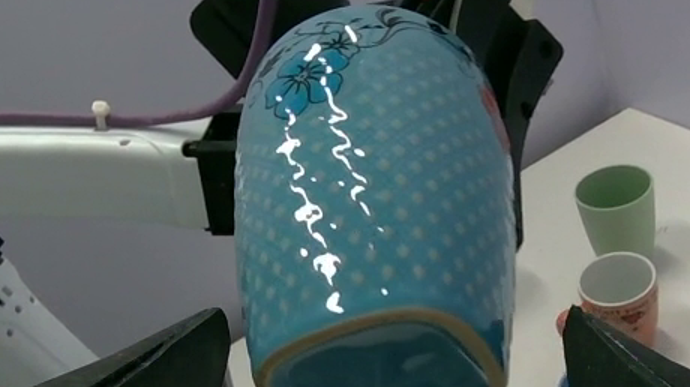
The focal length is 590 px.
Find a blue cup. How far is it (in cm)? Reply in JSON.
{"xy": [377, 222], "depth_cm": 12.1}
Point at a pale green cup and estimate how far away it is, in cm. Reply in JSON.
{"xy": [617, 194], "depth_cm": 63.9}
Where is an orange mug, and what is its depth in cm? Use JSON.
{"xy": [620, 282], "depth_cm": 54.9}
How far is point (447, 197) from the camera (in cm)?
12.9
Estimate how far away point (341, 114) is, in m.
0.138
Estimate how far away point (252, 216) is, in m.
0.137
